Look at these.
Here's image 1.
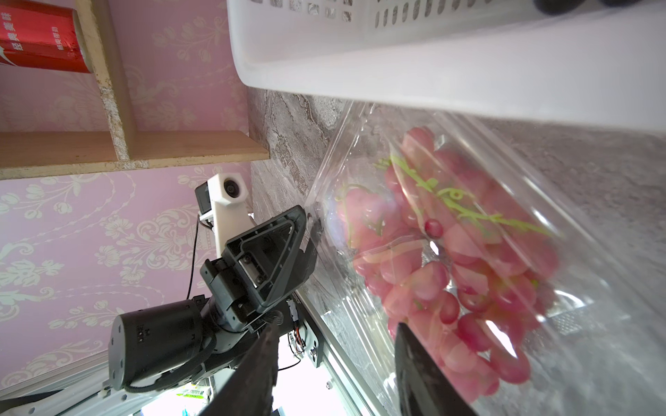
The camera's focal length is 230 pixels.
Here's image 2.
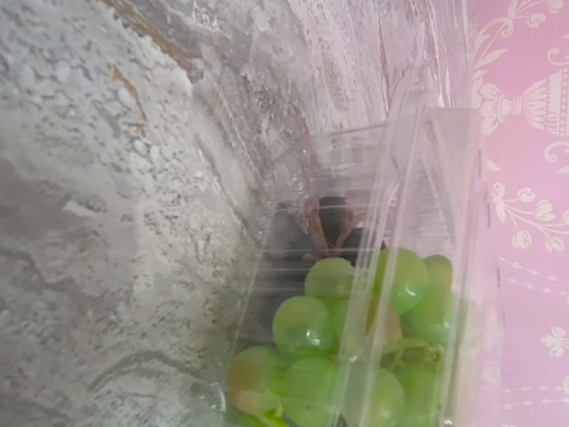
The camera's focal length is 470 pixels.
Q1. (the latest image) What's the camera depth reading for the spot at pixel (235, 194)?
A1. Around 16.2 cm

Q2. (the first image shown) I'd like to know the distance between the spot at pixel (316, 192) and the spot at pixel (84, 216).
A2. Around 51.0 cm

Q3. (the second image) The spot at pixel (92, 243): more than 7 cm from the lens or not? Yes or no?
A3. Yes

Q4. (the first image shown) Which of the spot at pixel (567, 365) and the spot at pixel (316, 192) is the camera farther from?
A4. The spot at pixel (316, 192)

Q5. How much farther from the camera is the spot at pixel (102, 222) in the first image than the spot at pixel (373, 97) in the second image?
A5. 21.9 cm

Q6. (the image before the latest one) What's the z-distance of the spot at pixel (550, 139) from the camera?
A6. Around 11.8 cm

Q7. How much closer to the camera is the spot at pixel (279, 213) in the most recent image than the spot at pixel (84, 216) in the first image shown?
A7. 29.0 cm

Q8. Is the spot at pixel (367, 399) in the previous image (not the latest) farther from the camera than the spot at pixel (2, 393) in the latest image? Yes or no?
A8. Yes

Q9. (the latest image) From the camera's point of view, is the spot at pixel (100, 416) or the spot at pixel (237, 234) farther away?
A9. The spot at pixel (237, 234)

